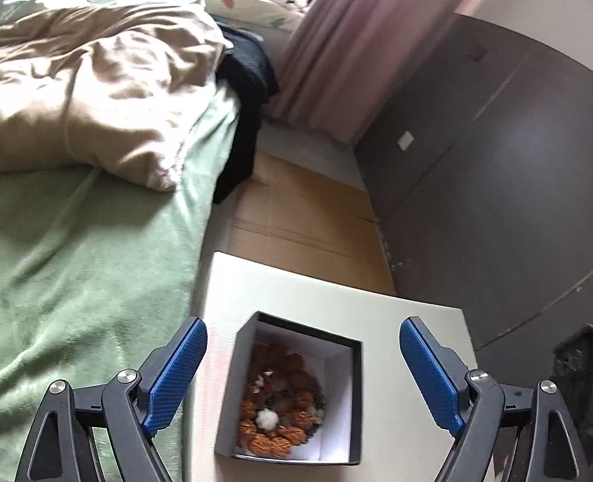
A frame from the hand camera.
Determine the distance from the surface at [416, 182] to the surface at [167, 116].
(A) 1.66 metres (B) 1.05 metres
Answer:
B
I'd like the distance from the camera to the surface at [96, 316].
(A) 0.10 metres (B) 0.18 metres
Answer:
B
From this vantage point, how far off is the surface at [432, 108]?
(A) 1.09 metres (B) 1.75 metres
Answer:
A
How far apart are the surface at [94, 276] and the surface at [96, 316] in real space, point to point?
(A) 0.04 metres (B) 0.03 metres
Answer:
A
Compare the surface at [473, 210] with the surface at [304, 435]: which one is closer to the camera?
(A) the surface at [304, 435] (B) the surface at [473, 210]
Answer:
A
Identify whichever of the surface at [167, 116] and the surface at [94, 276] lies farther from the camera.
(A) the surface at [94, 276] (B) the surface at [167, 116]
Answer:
B
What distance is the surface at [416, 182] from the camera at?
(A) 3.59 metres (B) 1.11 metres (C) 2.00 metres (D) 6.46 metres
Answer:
B
